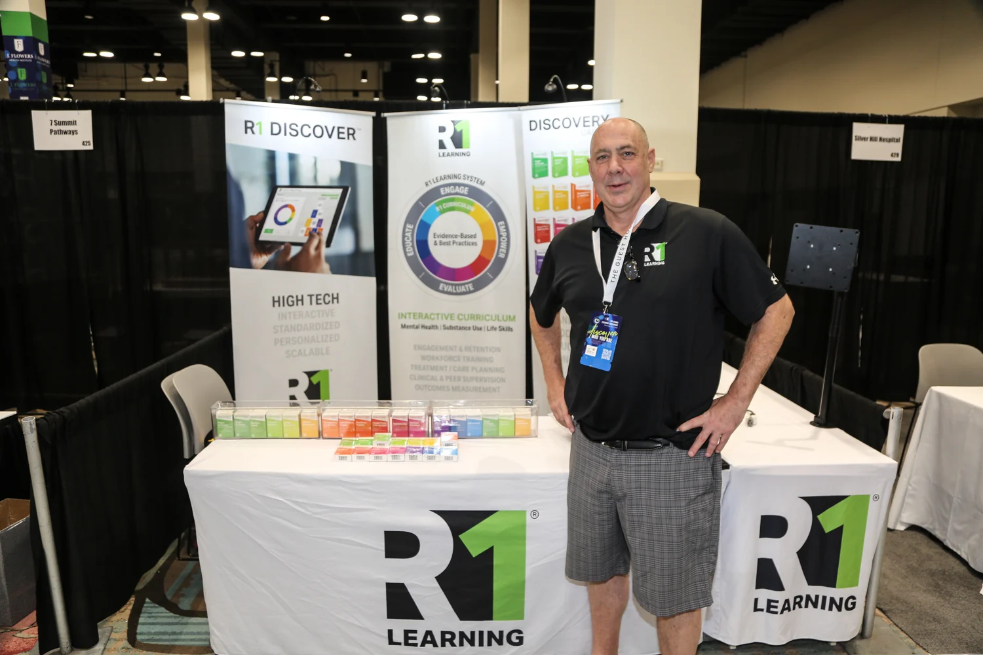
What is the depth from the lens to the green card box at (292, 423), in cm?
233.8
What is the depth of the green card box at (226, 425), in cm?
233.8
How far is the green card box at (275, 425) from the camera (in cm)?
234.0
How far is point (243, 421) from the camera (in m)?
2.340
